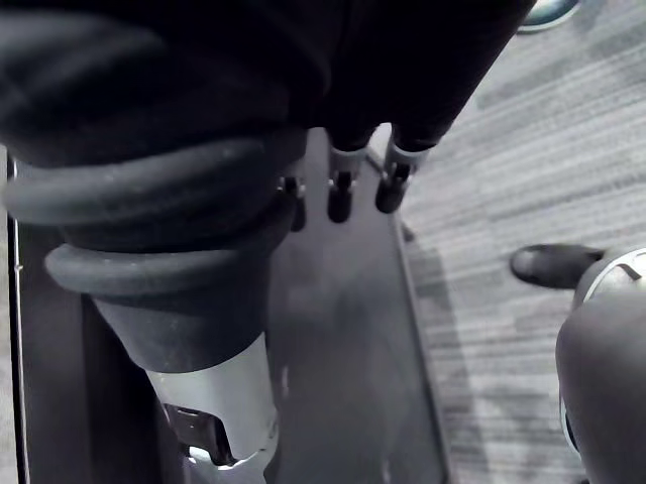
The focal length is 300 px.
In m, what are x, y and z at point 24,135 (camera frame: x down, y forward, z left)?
(-0.017, 0.042, 0.041)

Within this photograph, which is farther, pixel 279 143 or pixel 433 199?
pixel 433 199

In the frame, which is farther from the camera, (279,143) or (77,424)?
(77,424)

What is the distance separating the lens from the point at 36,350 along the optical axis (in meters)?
0.099

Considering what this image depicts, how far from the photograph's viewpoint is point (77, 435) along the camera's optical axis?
10.1cm

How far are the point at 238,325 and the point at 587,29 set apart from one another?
0.764 meters

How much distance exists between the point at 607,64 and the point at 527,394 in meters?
0.569

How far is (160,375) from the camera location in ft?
0.241

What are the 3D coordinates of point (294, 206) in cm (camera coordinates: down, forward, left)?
(-1.1, 7.1, 0.5)

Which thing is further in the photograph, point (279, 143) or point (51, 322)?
point (51, 322)

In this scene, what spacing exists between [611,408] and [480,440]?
1.730 ft

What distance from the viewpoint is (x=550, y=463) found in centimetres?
50.1

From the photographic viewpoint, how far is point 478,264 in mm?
582

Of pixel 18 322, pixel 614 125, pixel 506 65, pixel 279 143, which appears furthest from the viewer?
pixel 506 65

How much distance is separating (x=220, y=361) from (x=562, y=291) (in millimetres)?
613

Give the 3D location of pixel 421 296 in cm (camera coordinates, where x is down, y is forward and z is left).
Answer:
(9.2, 64.2, -22.2)

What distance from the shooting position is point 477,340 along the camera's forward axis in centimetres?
57.6

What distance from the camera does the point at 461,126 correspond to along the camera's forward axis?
0.614 m

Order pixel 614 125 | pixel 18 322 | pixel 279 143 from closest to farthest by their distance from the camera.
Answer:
pixel 279 143 → pixel 18 322 → pixel 614 125

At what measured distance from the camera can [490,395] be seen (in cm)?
55.9

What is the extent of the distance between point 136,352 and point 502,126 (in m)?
0.689

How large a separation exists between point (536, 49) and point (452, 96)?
0.673 m

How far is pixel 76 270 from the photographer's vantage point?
56 mm
